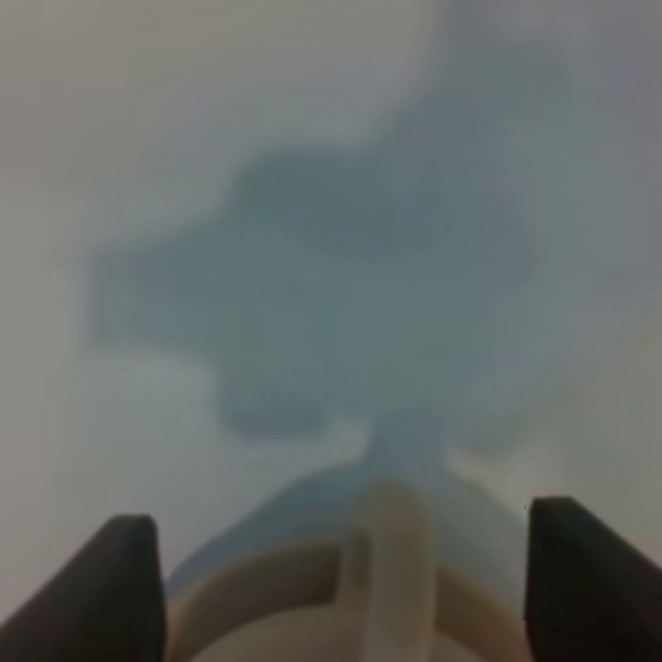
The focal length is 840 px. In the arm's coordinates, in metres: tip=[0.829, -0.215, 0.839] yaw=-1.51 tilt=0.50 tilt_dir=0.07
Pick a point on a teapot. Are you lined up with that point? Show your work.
Teapot: at (263, 610)
Going straight down, the gripper lands at: (306, 491)
Offset right in the image ≈ -0.010 m
Offset up in the image ≈ -0.027 m
Image right, in the arm's axes = (cos(yaw), sin(yaw)) = (cos(-1.51), sin(-1.51)) = (0.061, -0.998)
Image up, in the arm's axes = (-sin(yaw), cos(yaw)) = (0.998, 0.061)
Move = offset right · image right + offset up · image up = -0.010 · (0.061, -0.998) + (-0.027) · (0.998, 0.061) = (-0.028, 0.008) m
Target = tip + move = (0.829, -0.215) + (-0.028, 0.008) = (0.801, -0.207) m
Length of the move = √((-0.028)² + 0.008²) = 0.029 m
Lined up (within 0.02 m)? 0.029 ≥ 0.02, so no
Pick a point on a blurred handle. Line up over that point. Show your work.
Blurred handle: at (395, 547)
Going straight down, the gripper lands at: (306, 491)
Offset right in the image ≈ 0.021 m
Offset up in the image ≈ -0.012 m
Image right, in the arm's axes = (cos(yaw), sin(yaw)) = (cos(-1.51), sin(-1.51)) = (0.061, -0.998)
Image up, in the arm's axes = (-sin(yaw), cos(yaw)) = (0.998, 0.061)
Move = offset right · image right + offset up · image up = 0.021 · (0.061, -0.998) + (-0.012) · (0.998, 0.061) = (-0.011, -0.022) m
Target = tip + move = (0.829, -0.215) + (-0.011, -0.022) = (0.818, -0.237) m
Length of the move = √((-0.011)² + (-0.022)²) = 0.025 m
Lined up already (within 0.02 m)? 0.025 ≥ 0.02, so no
